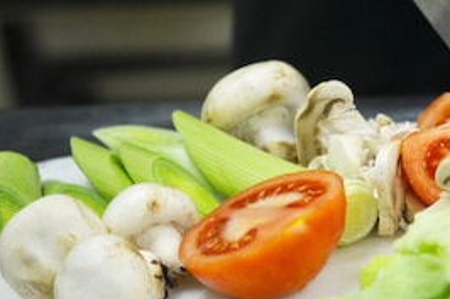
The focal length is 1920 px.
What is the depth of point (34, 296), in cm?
81.2
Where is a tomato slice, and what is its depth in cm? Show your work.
Location: (268, 237)
Opposite edges: (192, 274), (344, 196)
Apparent span = sqrt((344 - 192)^2 + (274 - 196)^2) = 171 px
Real span: about 7.2 cm
Distance from the camera = focal length * real span / apparent span = 1920 * 7.2 / 171 = 80.8 cm
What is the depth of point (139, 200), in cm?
84.1
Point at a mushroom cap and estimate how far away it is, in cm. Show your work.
Location: (43, 245)
Opposite edges: (14, 291), (73, 198)
Apparent span = sqrt((73 - 14)^2 + (291 - 198)^2) = 110 px
Real span: about 4.6 cm
Distance from the camera = focal length * real span / apparent span = 1920 * 4.6 / 110 = 80.3 cm
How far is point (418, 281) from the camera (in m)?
0.709
